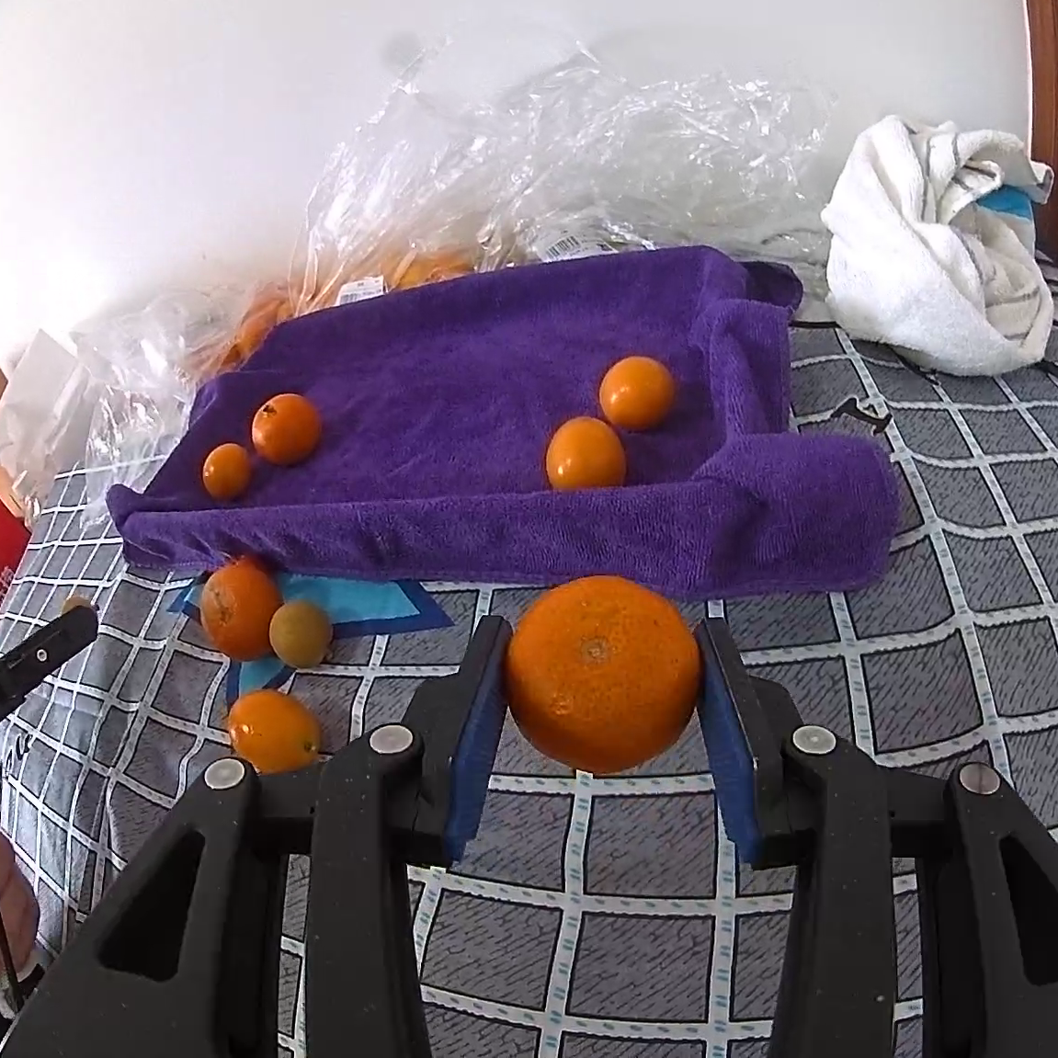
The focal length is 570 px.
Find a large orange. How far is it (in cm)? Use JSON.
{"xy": [603, 657], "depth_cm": 9.9}
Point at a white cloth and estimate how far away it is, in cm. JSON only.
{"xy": [936, 276], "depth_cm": 21.8}
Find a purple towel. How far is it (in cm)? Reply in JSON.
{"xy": [440, 392], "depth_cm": 31.5}
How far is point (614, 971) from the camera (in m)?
0.111
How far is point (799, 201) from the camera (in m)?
0.367
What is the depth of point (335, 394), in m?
0.343
